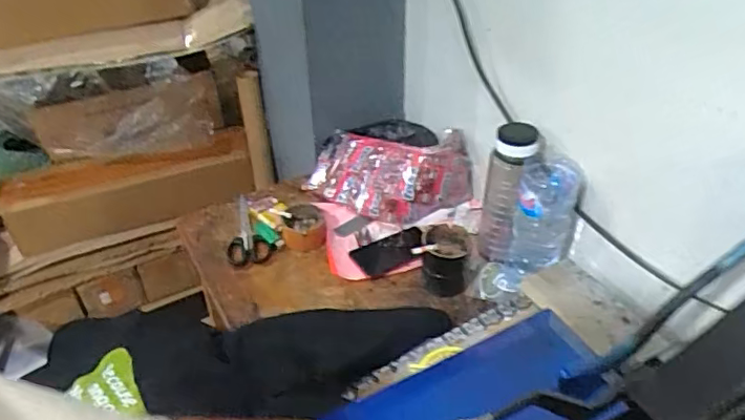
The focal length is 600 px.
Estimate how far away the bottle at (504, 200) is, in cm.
98.7
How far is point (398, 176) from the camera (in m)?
1.084
